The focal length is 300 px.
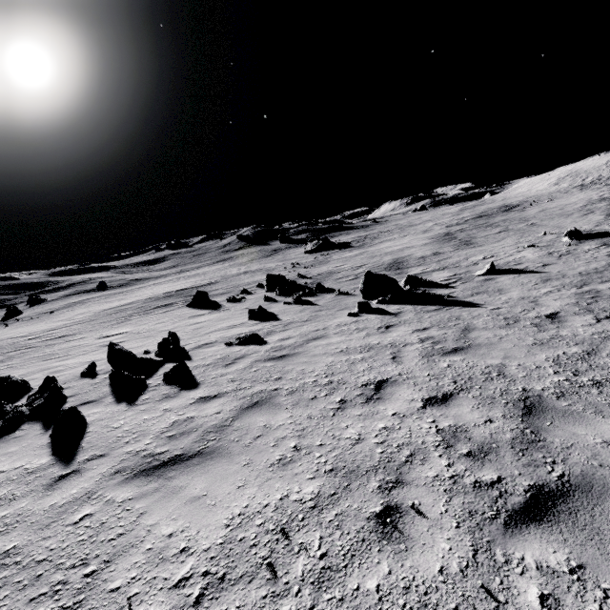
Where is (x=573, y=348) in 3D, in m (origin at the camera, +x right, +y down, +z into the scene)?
(5.20, 0.84, 5.91)

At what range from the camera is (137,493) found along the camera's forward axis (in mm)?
3510

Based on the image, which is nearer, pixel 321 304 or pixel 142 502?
pixel 142 502

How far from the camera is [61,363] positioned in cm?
1177

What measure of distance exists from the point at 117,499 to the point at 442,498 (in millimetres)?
3481

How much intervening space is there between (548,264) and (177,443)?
17090 mm

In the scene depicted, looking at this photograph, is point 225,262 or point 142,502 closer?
point 142,502

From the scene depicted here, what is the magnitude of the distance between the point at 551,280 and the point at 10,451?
16.1 m

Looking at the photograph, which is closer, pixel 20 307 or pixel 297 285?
pixel 297 285

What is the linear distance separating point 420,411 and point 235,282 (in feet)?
97.0

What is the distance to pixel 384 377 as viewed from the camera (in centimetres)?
572

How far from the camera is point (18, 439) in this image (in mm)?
5289

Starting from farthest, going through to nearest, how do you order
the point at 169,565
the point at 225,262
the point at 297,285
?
the point at 225,262, the point at 297,285, the point at 169,565

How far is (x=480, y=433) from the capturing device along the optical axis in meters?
3.77

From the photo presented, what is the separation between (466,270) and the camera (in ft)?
55.6

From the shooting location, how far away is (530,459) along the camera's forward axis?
128 inches

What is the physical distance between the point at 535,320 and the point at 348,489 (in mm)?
7423

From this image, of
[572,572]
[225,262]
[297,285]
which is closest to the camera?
[572,572]

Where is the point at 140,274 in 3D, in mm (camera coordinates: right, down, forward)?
(-42552, -8017, 78938)

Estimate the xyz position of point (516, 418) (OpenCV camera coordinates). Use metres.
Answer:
(2.74, 1.48, 3.96)

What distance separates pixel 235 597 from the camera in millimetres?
2238

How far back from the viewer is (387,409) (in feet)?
15.1

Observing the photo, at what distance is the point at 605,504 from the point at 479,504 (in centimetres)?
102
